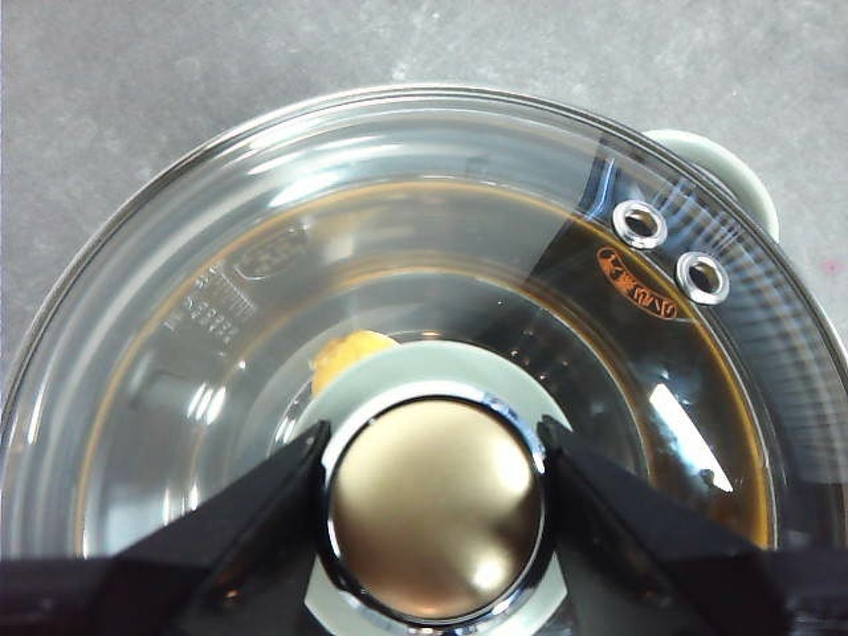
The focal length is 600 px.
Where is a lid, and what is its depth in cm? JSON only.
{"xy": [520, 228], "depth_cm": 17.5}
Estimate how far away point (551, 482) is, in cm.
11.8
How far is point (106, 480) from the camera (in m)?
0.16
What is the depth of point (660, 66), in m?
0.36
